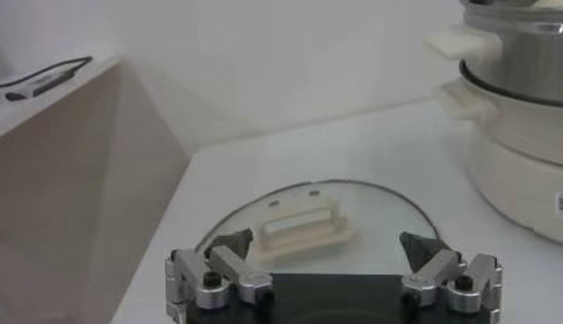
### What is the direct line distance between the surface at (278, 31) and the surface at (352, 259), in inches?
16.2 in.

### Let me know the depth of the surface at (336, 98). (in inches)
27.2 in.

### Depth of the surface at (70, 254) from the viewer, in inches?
35.3 in.

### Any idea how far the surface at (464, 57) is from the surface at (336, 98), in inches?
15.0 in.

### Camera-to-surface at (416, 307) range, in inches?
5.6 in.

